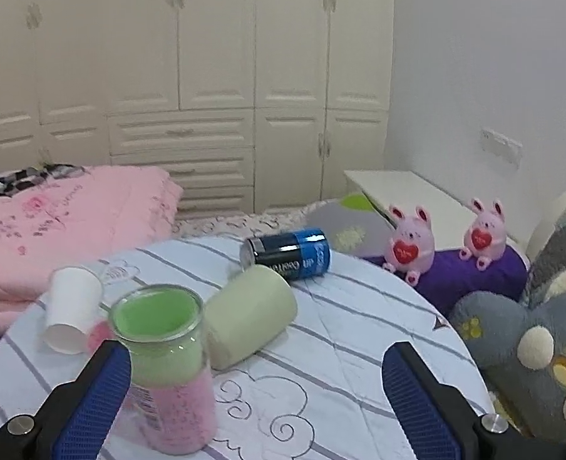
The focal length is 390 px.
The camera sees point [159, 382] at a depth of 23 cm.
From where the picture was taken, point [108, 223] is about 104 cm away.
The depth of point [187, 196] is 205 cm.
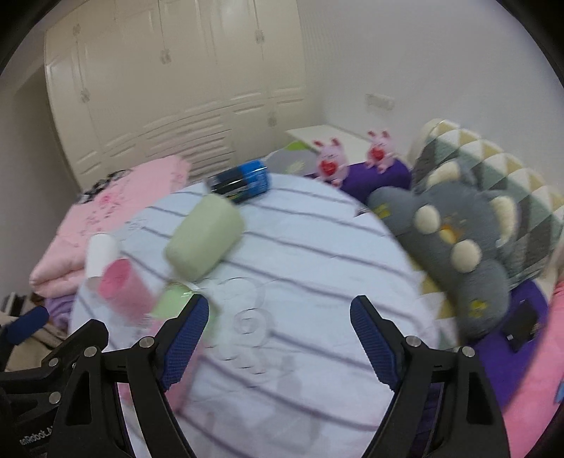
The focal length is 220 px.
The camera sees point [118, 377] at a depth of 5 cm.
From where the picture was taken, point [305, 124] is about 184 cm away.
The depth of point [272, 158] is 129 cm.
